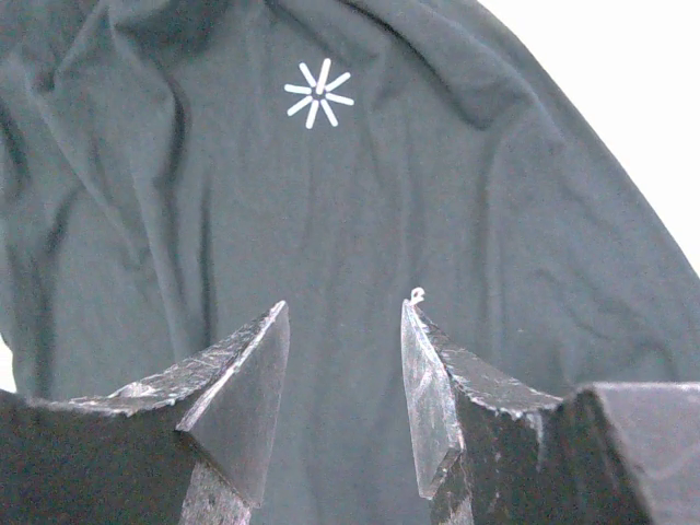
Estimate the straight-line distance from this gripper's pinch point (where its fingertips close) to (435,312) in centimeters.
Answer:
16.9

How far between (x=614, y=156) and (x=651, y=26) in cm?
10.1

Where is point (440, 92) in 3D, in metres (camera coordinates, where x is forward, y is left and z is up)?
(0.315, -0.060, 0.123)

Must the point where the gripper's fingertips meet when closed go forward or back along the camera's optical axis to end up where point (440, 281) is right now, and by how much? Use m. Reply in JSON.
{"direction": "forward", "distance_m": 0.158}

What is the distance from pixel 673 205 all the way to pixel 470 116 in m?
0.156

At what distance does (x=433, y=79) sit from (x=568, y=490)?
1.050ft

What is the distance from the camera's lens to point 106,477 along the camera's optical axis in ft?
0.165

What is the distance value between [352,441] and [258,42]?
306 mm

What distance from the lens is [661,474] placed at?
0.030 m

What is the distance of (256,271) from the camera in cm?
31.4

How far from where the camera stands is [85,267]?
319 mm

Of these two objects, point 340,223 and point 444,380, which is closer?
point 444,380

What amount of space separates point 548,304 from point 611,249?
60 mm

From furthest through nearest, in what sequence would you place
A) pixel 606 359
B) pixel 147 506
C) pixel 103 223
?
1. pixel 103 223
2. pixel 606 359
3. pixel 147 506

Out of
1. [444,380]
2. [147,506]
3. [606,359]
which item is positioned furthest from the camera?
[606,359]

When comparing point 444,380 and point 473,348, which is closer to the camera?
point 444,380

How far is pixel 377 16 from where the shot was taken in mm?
310

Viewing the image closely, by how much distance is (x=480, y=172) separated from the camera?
308 millimetres

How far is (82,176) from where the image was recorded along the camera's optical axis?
31.8cm

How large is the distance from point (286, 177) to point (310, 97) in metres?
0.063

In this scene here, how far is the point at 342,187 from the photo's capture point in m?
0.316

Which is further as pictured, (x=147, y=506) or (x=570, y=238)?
(x=570, y=238)

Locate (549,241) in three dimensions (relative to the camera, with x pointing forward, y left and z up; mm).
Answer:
(305, -136, 13)

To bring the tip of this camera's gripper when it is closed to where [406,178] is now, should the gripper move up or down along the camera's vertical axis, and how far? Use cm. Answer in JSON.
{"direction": "up", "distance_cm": 7.7}

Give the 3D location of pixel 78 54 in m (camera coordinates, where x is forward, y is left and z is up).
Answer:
(0.332, 0.219, 0.161)

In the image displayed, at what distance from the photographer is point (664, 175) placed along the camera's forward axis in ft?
0.993

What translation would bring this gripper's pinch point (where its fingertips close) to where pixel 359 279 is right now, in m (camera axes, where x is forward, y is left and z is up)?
(0.162, -0.006, 0.004)
